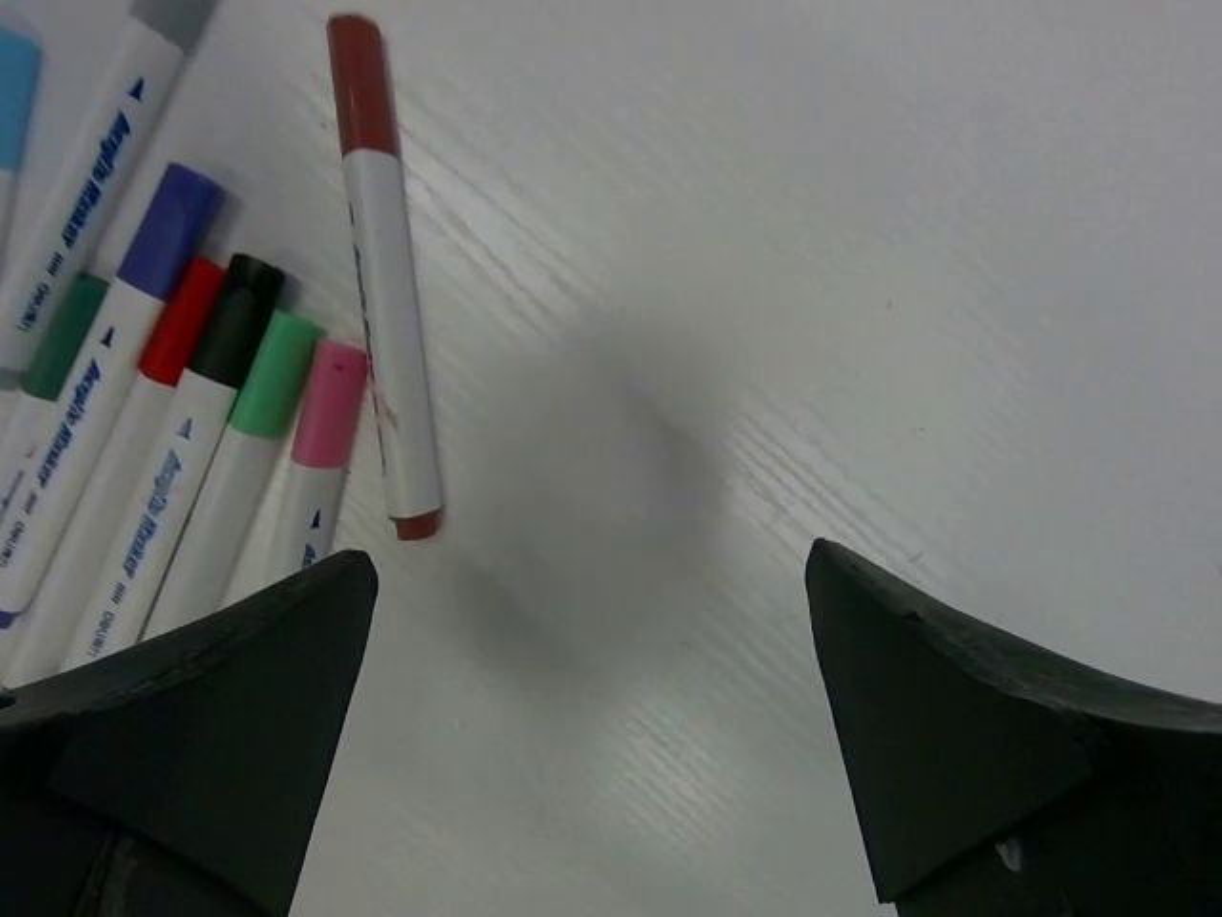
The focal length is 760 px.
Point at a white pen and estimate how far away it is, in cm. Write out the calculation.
Location: (149, 526)
Endpoints: (148, 459), (201, 481)
Size in pixels = √((201 − 148)² + (481 − 459)²) = 57 px
Physical size ≈ 1.3 cm
Depth = focal length × physical size / size in pixels = 760 × 1.3 / 57 = 17.3 cm
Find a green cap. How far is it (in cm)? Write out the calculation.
Location: (264, 409)
Endpoints: (254, 435), (301, 318)
Size in pixels = √((301 − 254)² + (435 − 318)²) = 126 px
Physical size ≈ 3.0 cm
Depth = focal length × physical size / size in pixels = 760 × 3.0 / 126 = 18.1 cm
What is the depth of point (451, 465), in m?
0.192
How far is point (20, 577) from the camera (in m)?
0.180
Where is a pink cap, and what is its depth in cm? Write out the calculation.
Location: (325, 440)
Endpoints: (318, 467), (345, 346)
Size in pixels = √((345 − 318)² + (467 − 346)²) = 124 px
Physical size ≈ 3.1 cm
Depth = focal length × physical size / size in pixels = 760 × 3.1 / 124 = 19.0 cm
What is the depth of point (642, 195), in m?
0.185
